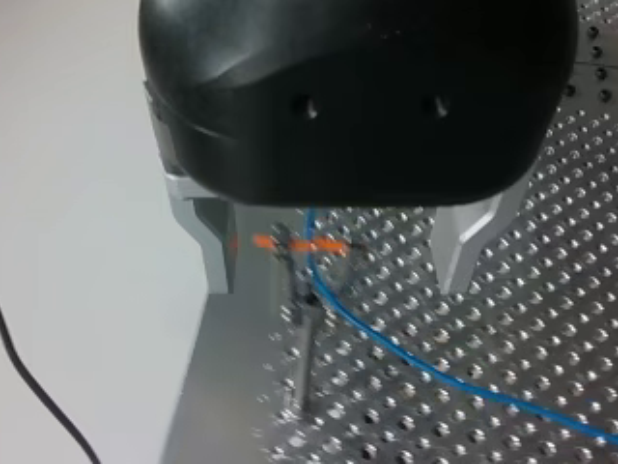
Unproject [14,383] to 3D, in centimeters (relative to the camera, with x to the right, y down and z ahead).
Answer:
(-17.5, 9.0, 34.4)

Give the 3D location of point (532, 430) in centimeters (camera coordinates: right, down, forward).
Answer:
(12.9, 11.5, 34.1)

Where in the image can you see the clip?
(304, 244)

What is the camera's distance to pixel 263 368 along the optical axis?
353 millimetres

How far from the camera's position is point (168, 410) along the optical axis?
33.7cm

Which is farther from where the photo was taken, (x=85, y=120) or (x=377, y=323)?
(x=85, y=120)

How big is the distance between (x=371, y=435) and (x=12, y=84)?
16.53 inches

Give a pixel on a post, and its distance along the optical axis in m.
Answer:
[304, 329], 0.257 m

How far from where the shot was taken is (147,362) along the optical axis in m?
0.35

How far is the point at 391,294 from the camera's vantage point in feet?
1.27

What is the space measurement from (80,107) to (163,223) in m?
0.15

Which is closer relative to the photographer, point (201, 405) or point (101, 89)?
point (201, 405)

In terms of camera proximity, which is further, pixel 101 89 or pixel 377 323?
pixel 101 89

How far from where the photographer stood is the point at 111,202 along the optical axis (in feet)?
1.43

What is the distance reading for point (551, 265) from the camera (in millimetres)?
411

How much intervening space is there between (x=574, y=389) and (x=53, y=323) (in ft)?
1.07

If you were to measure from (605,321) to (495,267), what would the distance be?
0.08 m

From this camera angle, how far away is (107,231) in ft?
1.37

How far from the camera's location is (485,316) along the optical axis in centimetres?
38.2
